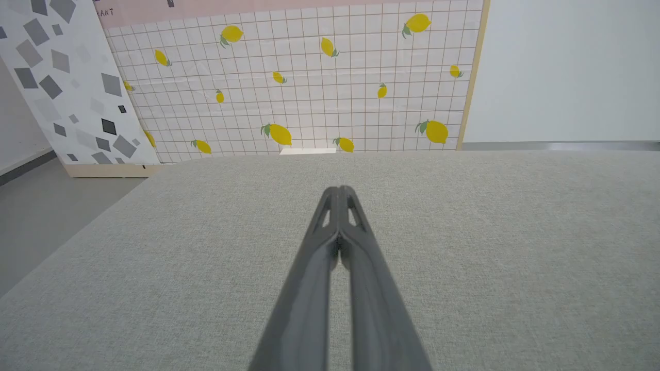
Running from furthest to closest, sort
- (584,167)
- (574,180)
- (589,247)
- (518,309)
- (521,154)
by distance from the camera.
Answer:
(521,154), (584,167), (574,180), (589,247), (518,309)

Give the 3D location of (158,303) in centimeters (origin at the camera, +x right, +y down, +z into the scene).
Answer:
(-15.3, 11.6, 22.1)

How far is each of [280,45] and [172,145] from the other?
64.8 cm

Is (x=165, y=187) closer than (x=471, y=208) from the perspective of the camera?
No

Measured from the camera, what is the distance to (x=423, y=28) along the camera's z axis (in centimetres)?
76.8

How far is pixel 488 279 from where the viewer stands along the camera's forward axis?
0.21 m

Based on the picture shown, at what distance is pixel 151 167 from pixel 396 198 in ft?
4.08

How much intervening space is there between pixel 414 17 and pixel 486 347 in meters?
0.85

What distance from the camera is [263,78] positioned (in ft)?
2.92

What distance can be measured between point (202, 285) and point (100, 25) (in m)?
1.11

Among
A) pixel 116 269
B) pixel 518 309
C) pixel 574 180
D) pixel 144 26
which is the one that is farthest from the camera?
pixel 144 26

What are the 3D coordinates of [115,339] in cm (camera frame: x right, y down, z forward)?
(-17.4, 13.5, 19.6)

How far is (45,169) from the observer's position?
1445 millimetres

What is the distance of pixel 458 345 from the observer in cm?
17.6

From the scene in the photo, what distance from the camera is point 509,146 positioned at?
1120 mm

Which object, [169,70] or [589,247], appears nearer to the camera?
[589,247]

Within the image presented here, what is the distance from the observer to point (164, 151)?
110.7cm

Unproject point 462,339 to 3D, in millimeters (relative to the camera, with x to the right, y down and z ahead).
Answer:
(98, 119, 178)

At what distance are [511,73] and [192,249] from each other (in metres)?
1.22

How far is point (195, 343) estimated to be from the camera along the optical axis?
192mm

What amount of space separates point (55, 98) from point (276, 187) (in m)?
1.32

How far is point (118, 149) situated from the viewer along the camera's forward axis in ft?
3.72

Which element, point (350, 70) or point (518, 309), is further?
point (350, 70)
